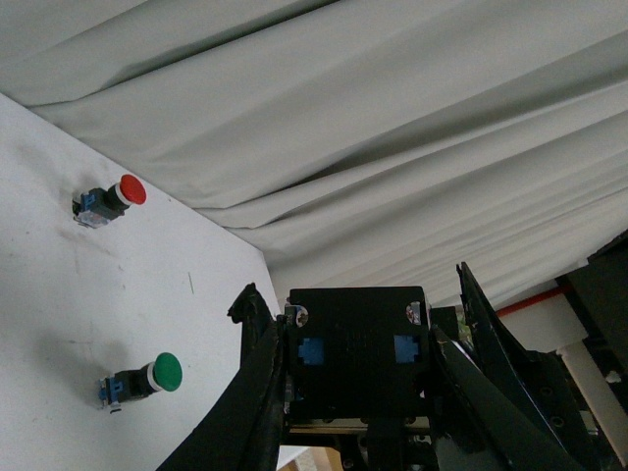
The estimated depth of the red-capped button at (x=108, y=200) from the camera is 18 in.
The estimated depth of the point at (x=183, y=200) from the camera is 28 in.
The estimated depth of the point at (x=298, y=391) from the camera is 3 in.
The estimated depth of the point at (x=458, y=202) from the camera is 38 in.
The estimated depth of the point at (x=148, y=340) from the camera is 19 in.
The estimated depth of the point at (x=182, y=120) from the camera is 20 in.
